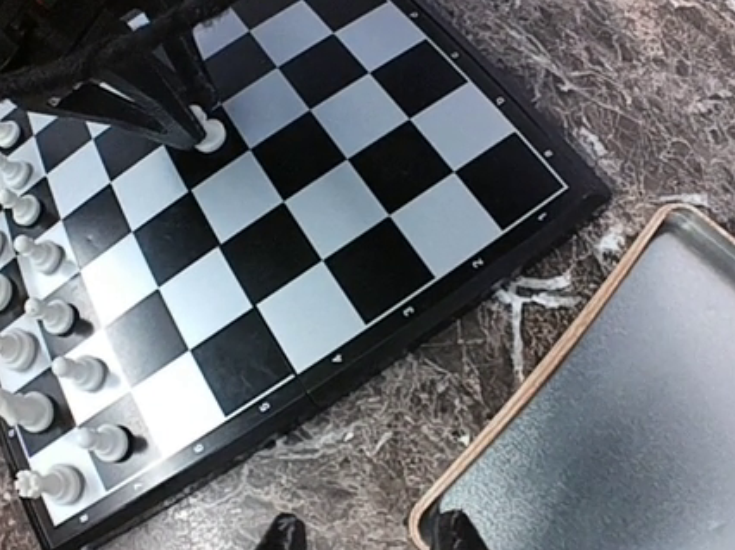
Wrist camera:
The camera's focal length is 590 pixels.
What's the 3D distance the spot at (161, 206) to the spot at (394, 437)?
0.141 metres
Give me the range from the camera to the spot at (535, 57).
0.262 metres
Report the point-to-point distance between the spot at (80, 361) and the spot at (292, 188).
0.116 metres
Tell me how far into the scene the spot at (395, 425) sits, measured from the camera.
0.224 metres
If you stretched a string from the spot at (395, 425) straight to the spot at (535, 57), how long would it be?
0.180 metres
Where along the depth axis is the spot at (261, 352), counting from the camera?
0.224 metres
